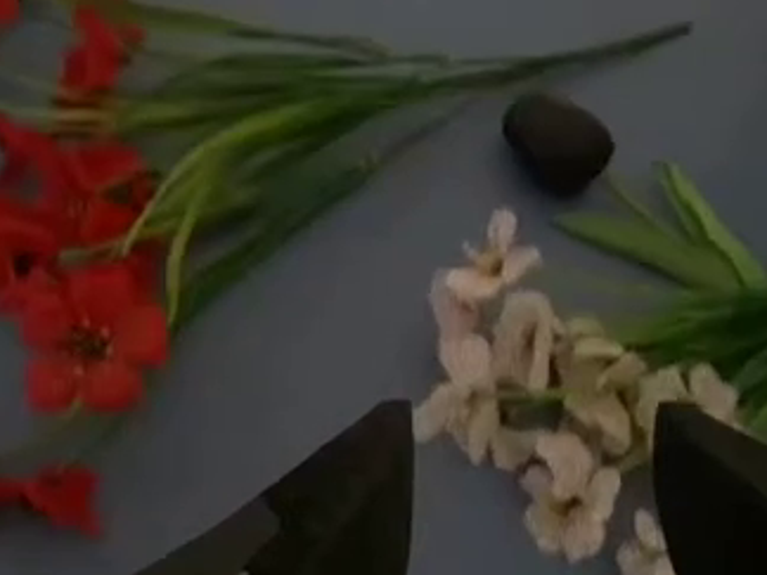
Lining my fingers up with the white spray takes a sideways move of 1.9 centimeters to the right.
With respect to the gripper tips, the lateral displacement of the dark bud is 2.3 centimeters to the right.
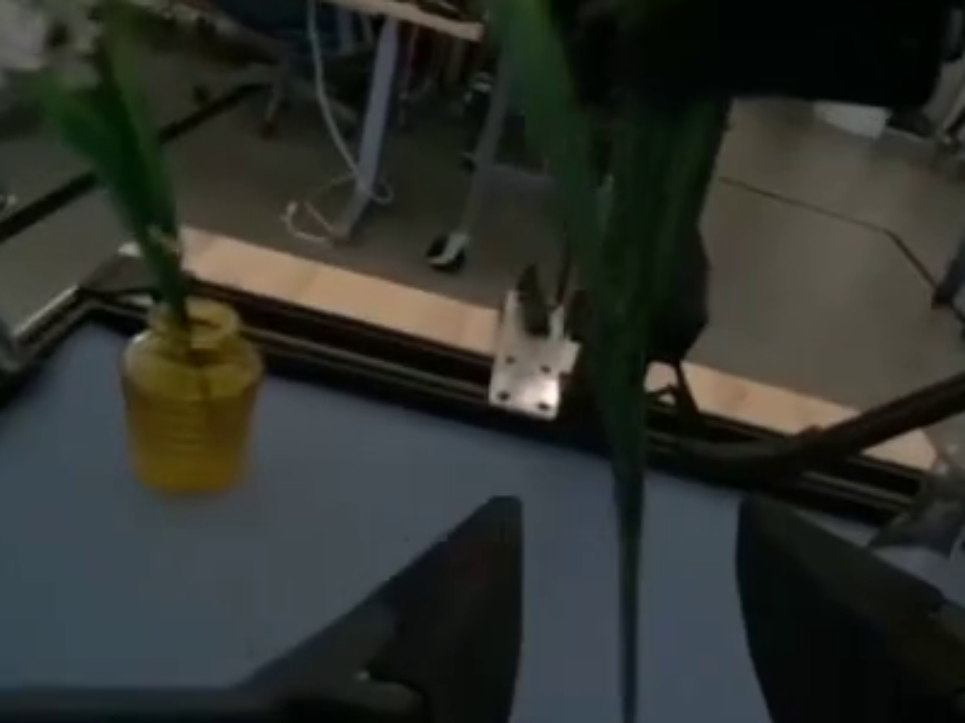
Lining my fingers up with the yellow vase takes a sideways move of 21.3 centimeters to the left.
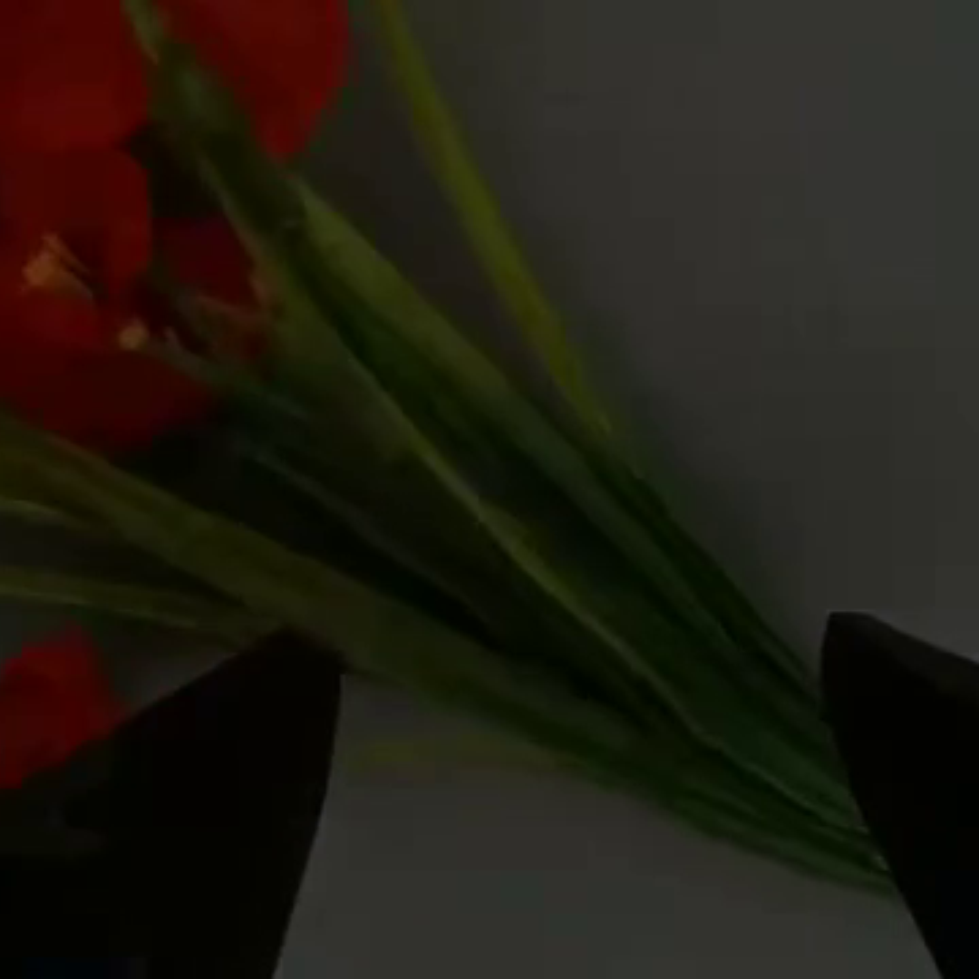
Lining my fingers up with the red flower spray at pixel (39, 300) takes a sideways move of 5.9 centimeters to the left.
